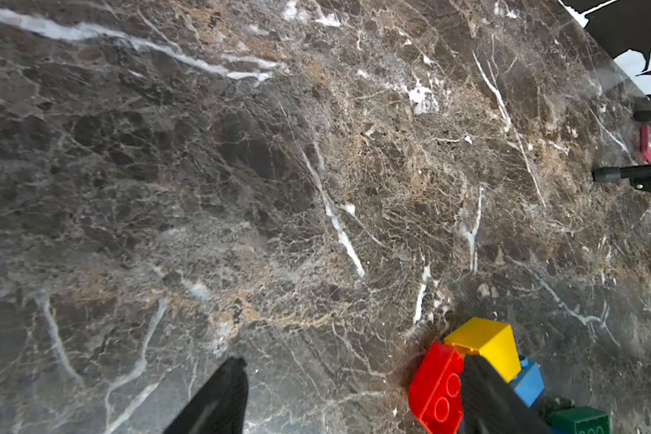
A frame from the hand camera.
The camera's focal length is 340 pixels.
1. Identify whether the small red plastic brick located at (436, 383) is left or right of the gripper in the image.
right
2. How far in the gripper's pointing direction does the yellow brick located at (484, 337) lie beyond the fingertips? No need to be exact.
~103 mm
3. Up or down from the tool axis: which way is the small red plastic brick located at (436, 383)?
down
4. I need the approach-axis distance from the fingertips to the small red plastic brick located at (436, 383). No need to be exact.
~72 mm
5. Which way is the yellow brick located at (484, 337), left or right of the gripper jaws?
right
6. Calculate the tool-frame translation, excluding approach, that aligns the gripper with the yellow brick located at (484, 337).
94 mm right / 112 mm down
